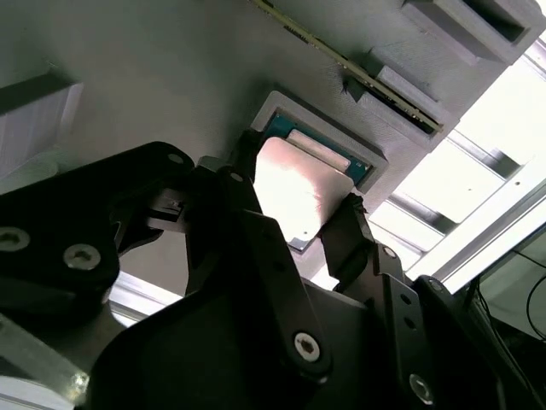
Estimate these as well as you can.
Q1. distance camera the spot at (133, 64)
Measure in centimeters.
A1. 13

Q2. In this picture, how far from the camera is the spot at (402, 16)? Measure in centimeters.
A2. 12

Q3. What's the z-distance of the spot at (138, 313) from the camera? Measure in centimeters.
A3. 22

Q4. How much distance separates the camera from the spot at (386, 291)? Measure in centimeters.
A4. 9

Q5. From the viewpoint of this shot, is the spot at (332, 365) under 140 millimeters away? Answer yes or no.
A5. Yes

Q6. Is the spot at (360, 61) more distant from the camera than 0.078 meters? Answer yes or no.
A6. Yes

